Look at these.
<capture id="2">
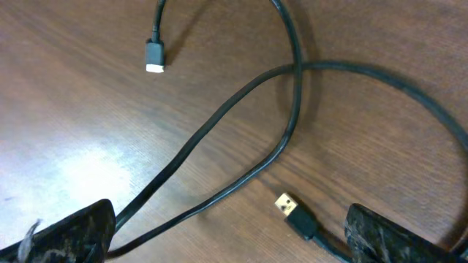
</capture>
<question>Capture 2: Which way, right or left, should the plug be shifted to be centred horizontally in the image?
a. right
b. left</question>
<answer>a.</answer>
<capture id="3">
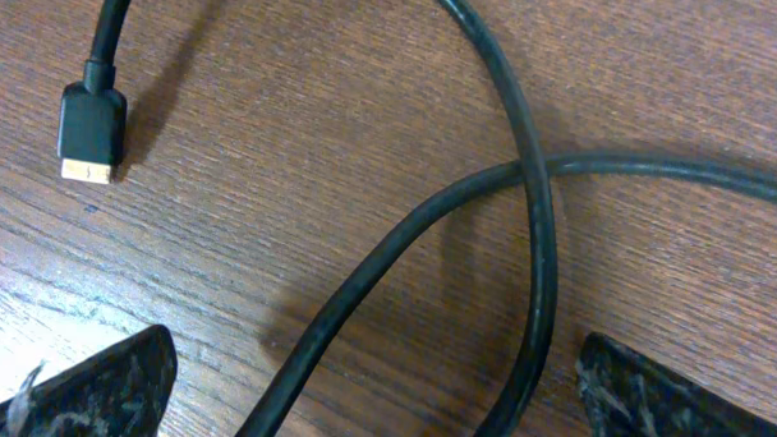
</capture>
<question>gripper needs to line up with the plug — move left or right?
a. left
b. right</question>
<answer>a.</answer>
